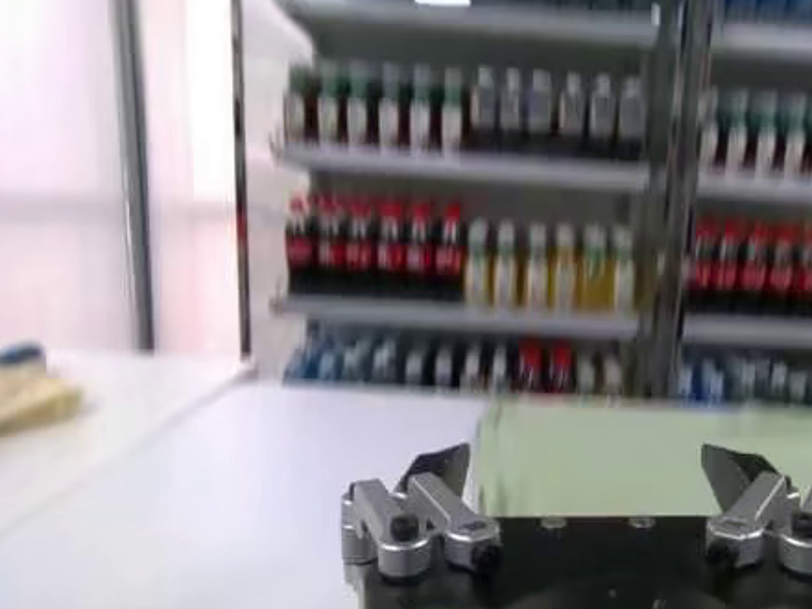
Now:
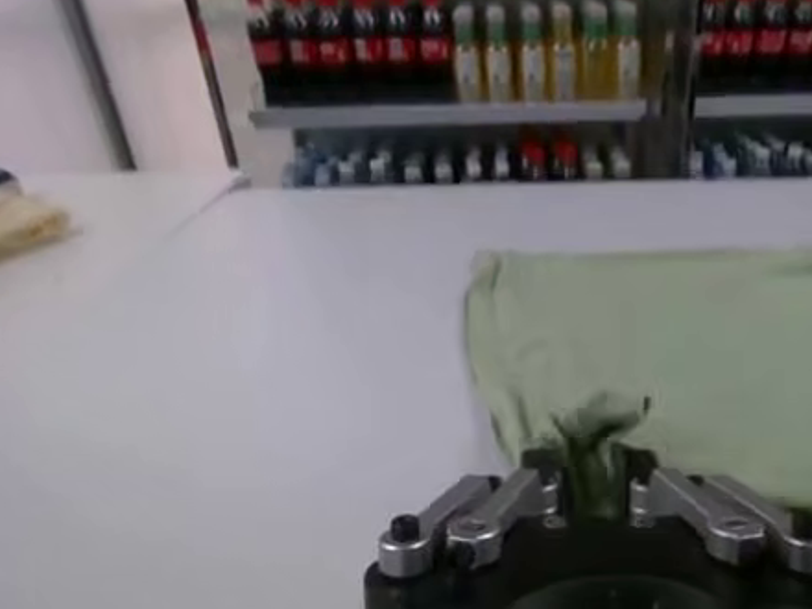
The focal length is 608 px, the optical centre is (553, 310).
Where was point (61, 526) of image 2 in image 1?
out of view
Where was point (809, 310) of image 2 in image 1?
hidden
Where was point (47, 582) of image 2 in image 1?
out of view
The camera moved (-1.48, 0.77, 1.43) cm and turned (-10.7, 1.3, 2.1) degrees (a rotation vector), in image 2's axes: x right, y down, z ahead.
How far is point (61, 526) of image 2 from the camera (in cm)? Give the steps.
In image 1: out of view, so can't triangulate
Estimated depth: about 27.2 cm
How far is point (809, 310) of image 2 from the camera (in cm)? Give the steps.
In image 1: hidden, so can't triangulate
Estimated depth: about 43.4 cm
